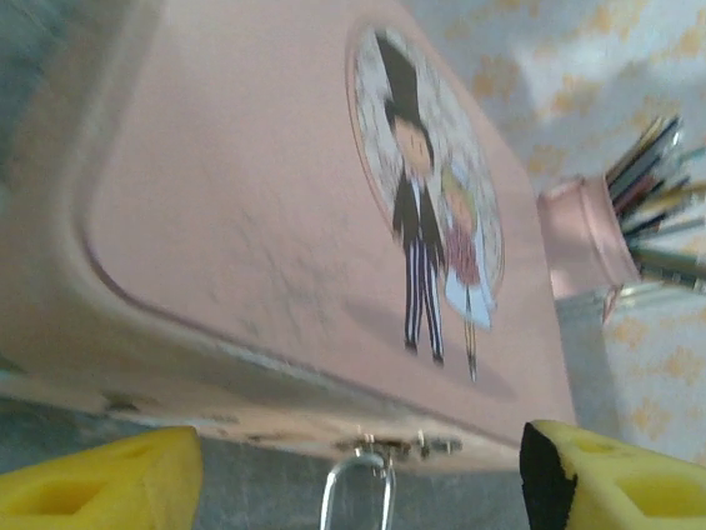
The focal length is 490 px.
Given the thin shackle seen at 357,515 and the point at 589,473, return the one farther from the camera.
the thin shackle seen at 357,515

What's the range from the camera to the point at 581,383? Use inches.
around 23.3 in

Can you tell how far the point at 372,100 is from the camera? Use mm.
around 162 mm

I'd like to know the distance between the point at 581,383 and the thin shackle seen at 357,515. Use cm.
around 45.9 cm

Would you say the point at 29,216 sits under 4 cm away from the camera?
no

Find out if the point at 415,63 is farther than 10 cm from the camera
yes

